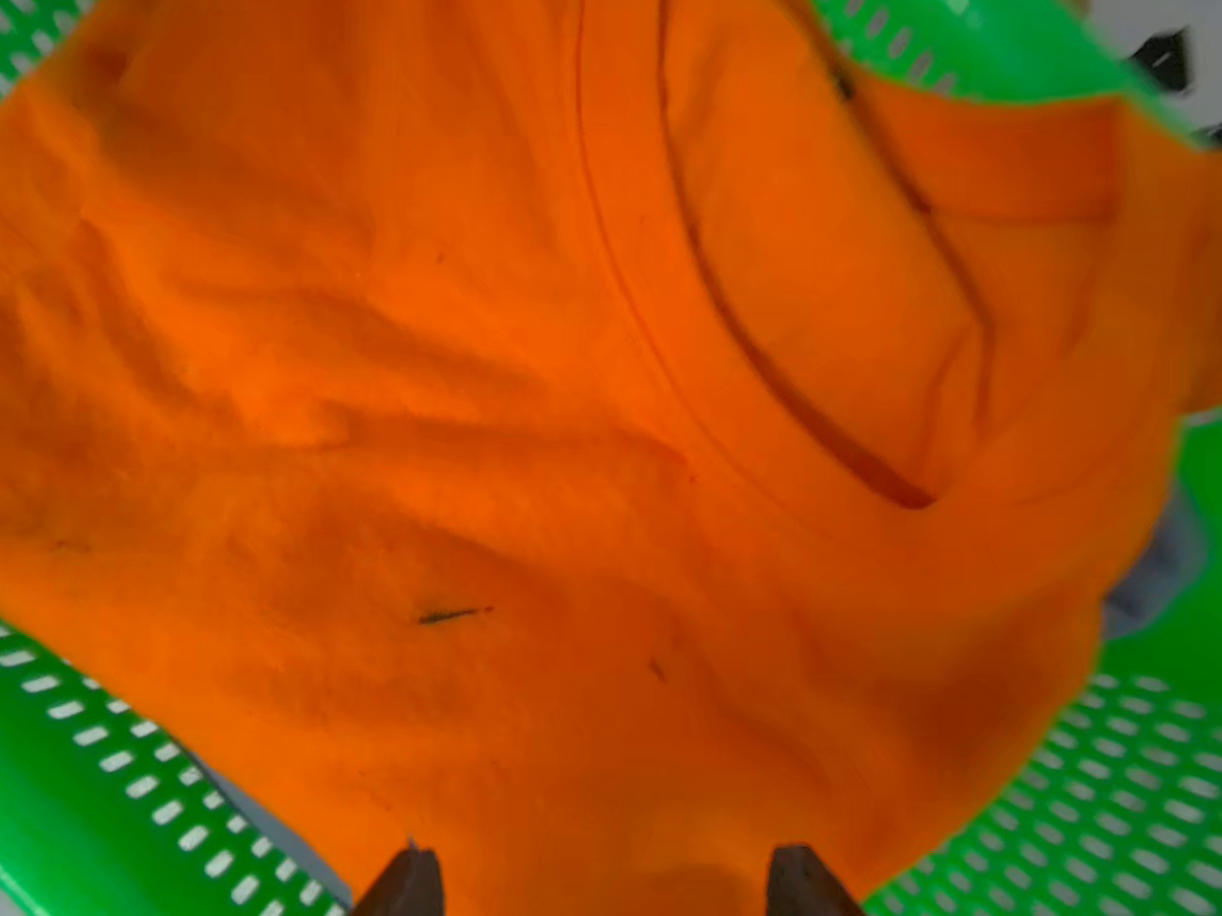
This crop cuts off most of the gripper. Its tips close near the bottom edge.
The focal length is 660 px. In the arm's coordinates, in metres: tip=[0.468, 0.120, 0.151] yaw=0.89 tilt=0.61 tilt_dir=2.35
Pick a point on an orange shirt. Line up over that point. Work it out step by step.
Orange shirt: at (553, 415)
Going straight down, the gripper lands at: (597, 797)
Offset right in the image ≈ -0.010 m
Offset up in the image ≈ 0.078 m
Image right, in the arm's axes = (cos(yaw), sin(yaw)) = (cos(0.89), sin(0.89)) = (0.629, 0.777)
Image up, in the arm's axes = (-sin(yaw), cos(yaw)) = (-0.777, 0.629)
Move = offset right × image right + offset up × image up = -0.010 × (0.629, 0.777) + 0.078 × (-0.777, 0.629) = (-0.067, 0.041) m
New position = tip + move = (0.468, 0.120) + (-0.067, 0.041) = (0.401, 0.161) m
Distance to move = √((-0.067)² + 0.041²) = 0.079 m
Already lined up (within 0.02 m)? 0.079 ≥ 0.02, so no
